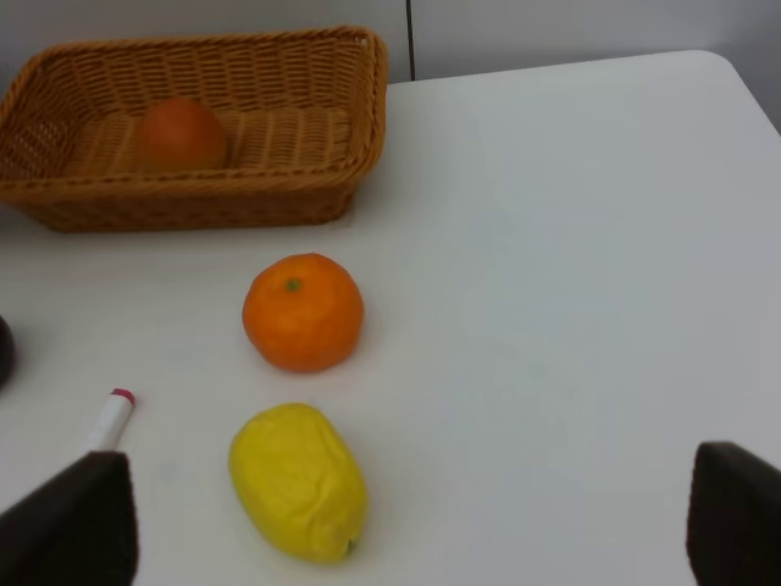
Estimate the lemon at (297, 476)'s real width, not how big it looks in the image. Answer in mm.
about 55 mm

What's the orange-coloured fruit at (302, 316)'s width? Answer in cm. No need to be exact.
about 7 cm

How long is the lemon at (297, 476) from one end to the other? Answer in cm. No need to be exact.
about 8 cm

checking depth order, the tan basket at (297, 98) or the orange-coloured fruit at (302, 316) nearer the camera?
the orange-coloured fruit

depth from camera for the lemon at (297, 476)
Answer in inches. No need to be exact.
about 14 in

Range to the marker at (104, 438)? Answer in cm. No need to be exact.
about 42 cm

